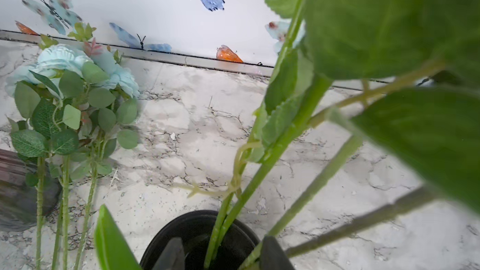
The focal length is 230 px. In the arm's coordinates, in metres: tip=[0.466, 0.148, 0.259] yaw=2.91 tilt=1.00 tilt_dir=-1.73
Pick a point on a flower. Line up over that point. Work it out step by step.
Flower: pixel (121, 77)
Spot straight below the gripper: (237, 263)
Offset right in the picture ≈ -0.190 m
Offset up in the picture ≈ 0.262 m
Picture right, in the arm's axes = (cos(yaw), sin(yaw)) = (cos(2.91), sin(2.91)) = (-0.973, 0.230)
Picture up, in the arm's axes = (-sin(yaw), cos(yaw)) = (-0.230, -0.973)
Move = offset right * picture right + offset up * picture up = -0.190 * (-0.973, 0.230) + 0.262 * (-0.230, -0.973) = (0.125, -0.299) m
Goal = tip + move = (0.466, 0.148) + (0.125, -0.299) = (0.591, -0.151) m
Distance to move = sqrt(0.125^2 + (-0.299)^2) = 0.324 m
Lined up before the move (within 0.02 m)? 0.324 >= 0.02, so no
